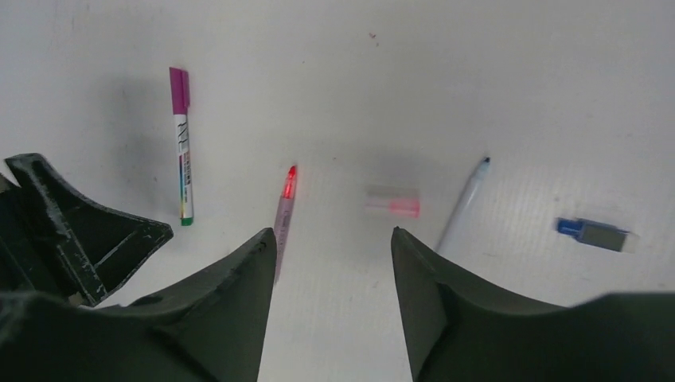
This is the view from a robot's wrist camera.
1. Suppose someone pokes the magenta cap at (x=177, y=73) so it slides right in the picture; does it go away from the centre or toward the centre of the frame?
Toward the centre
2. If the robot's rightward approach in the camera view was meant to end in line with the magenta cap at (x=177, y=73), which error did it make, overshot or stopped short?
Overshot
